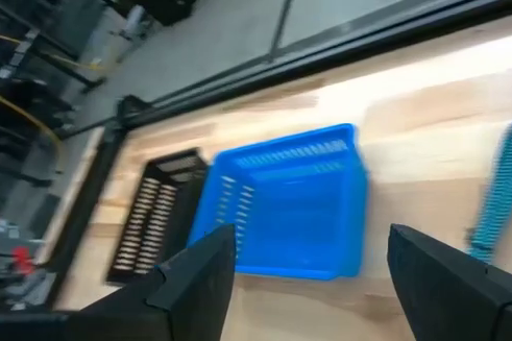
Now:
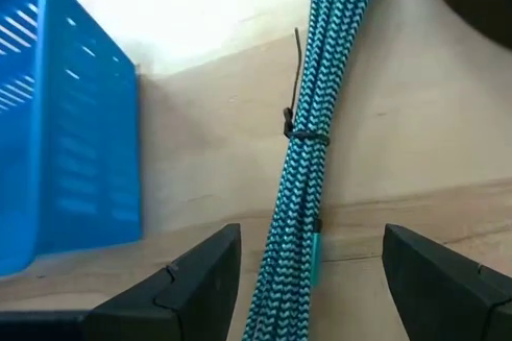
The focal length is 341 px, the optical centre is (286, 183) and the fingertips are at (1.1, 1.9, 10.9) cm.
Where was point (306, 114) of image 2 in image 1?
[479, 234]
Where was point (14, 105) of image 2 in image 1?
[290, 177]
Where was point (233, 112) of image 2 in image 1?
[426, 216]
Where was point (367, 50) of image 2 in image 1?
out of view
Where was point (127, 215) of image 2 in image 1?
[355, 261]
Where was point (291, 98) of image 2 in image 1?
[469, 220]
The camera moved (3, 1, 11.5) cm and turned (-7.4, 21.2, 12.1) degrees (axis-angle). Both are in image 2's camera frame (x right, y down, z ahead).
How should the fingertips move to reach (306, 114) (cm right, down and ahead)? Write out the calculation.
Same point in image 1: (479, 234)
Lens distortion: small
With the camera's turn undone = (479, 234) rotated by (7.4, -21.2, -12.1) degrees = (337, 162)
Shift in y = 162 - 114 = 48 px
Pixels from centre = 162 - 183 = -21 px
Depth = (focal length * move down - pixels from centre * move ahead) / shift = (341 * 1 - (-21) * 11.5) / 48 = (341 - (-241.5)) / 48 = 582.5 / 48 = 12.1 cm
Right of the camera = (x - centre x) * depth / focal length = (306 - 286) * 12.1 / 341 = 0.7 cm
Down from the camera = (y - centre y) * depth / focal length = (114 - 183) * 12.1 / 341 = -2.4 cm
From the fingertips = (right, down, depth) - fingertips = (0.7, -2.4, 12.1) - (1.1, 1.9, 10.9) = (-0.4, -4.3, 1.2) cm
Is that point where the fingertips would close? no
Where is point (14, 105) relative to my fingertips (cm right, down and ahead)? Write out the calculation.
Same point in image 1: (290, 177)
Lens distortion: small
With the camera's turn undone = (290, 177) rotated by (7.4, -21.2, -12.1) degrees = (152, 144)
Shift in x = 152 - 14 = 138 px
Pixels from centre = 152 - 286 = -134 px
Depth = (focal length * move right - pixels from centre * move ahead) / shift = (341 * 3 - (-134) * 11.5) / 138 = (1023 - (-1541)) / 138 = 2564 / 138 = 18.6 cm
Right of the camera ≈ -15.1 cm
Down from the camera ≈ -4.3 cm
From the fingertips = (right, down, depth) - fingertips = (-15.1, -4.3, 18.6) - (1.1, 1.9, 10.9) = (-16.2, -6.2, 7.7) cm
Is that point where the fingertips would close? no
